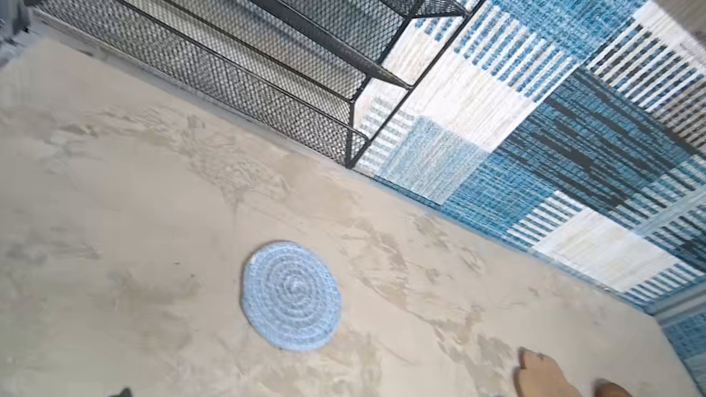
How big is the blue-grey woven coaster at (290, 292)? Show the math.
Real size: about 10.4 cm
Edges: (286, 349), (297, 244)
Size in pixels = sqrt((297 - 286)^2 + (349 - 244)^2) = 106 px
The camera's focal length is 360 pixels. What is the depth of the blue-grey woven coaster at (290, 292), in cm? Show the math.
Distance from the camera = focal length * real size / size in pixels = 360 * 10.4 / 106 = 35.3 cm
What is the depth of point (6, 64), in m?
0.365
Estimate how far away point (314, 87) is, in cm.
45.3
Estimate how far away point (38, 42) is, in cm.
40.4
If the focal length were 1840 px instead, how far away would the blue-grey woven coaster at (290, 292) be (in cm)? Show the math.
Distance from the camera = focal length * real size / size in pixels = 1840 * 10.4 / 106 = 180.5 cm
